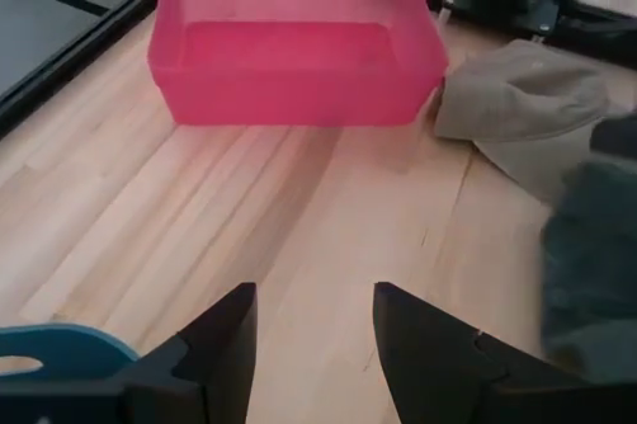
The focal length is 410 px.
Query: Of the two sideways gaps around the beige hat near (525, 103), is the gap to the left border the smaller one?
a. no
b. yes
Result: a
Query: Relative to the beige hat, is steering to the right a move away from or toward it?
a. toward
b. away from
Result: a
